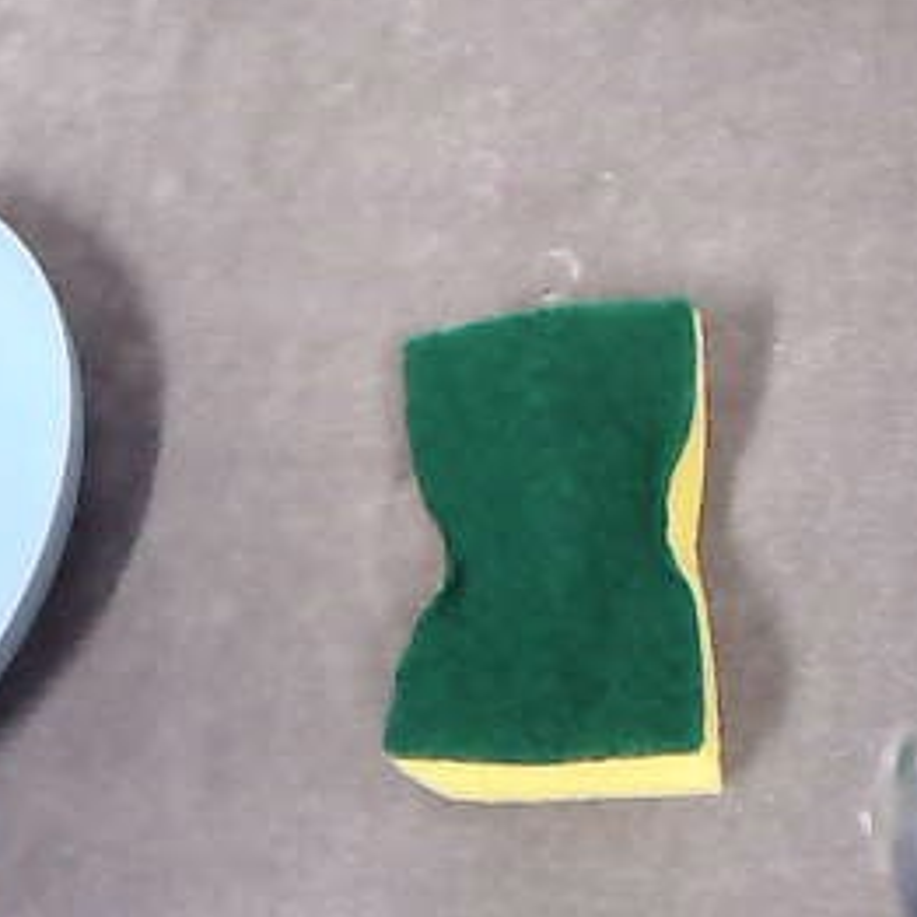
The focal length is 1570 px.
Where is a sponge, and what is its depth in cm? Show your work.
Location: (554, 677)
Edge pixels: (539, 311), (554, 797)
Size in the image = √((554 − 539)² + (797 − 311)²) = 486 px
Actual size ≈ 10.3 cm
Distance = focal length × actual size / size in the image = 1570 × 10.3 / 486 = 33.3 cm
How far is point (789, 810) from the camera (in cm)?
31.7
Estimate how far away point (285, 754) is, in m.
0.37
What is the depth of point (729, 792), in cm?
32.3
